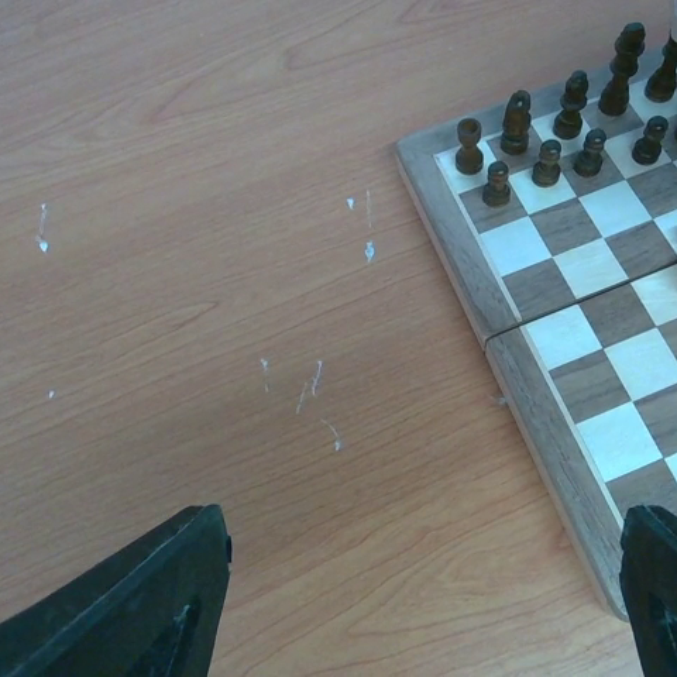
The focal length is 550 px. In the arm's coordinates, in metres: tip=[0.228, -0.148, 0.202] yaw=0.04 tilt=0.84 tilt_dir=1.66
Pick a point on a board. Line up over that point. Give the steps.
Board: pixel (641, 398)
Spot straight below the gripper: (448, 562)
Offset right in the picture ≈ 0.096 m
Offset up in the picture ≈ 0.073 m
Picture right, in the arm's axes = (cos(yaw), sin(yaw)) = (cos(0.04), sin(0.04)) = (0.999, 0.040)
Picture up, in the arm's axes = (-sin(yaw), cos(yaw)) = (-0.040, 0.999)
Move = offset right × picture right + offset up × picture up = 0.096 × (0.999, 0.040) + 0.073 × (-0.040, 0.999) = (0.093, 0.077) m
New position = tip + move = (0.228, -0.148) + (0.093, 0.077) = (0.321, -0.071) m
Length of the move = √(0.093² + 0.077²) = 0.121 m
Lined up before moving (within 0.02 m)? 0.121 ≥ 0.02, so no
